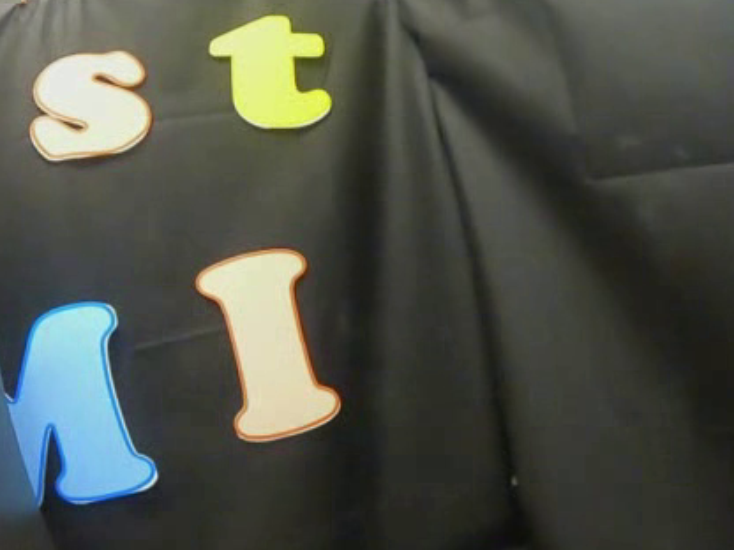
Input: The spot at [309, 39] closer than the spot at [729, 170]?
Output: no
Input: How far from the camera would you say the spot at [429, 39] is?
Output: ~25.6 inches
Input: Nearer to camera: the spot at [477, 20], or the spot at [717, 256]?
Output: the spot at [717, 256]
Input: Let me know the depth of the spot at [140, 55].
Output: ~22.9 inches
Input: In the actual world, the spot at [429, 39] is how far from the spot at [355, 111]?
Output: ~5.7 inches
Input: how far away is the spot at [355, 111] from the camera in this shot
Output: ~26.0 inches
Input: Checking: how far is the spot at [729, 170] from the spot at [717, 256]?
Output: ~3.2 inches
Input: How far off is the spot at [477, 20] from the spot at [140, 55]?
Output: ~14.9 inches
